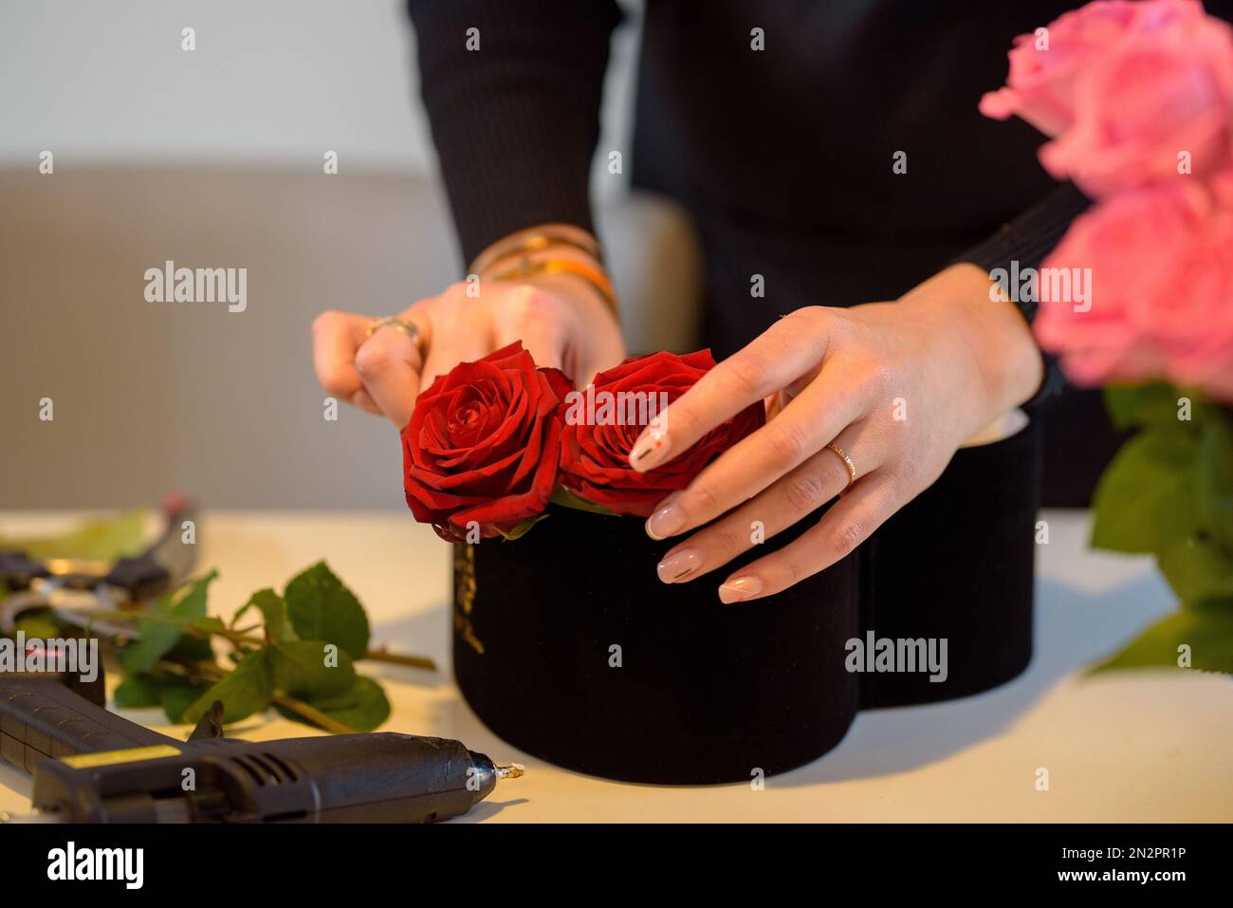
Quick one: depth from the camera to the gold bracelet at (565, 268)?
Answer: 0.918 metres or so.
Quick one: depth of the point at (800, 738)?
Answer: 0.742 metres or so.
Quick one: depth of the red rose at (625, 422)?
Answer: 0.674 metres or so.
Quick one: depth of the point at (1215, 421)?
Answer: 0.545 metres or so.
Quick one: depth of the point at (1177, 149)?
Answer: 0.520 metres or so.
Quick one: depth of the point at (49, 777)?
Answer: 0.628 metres or so.
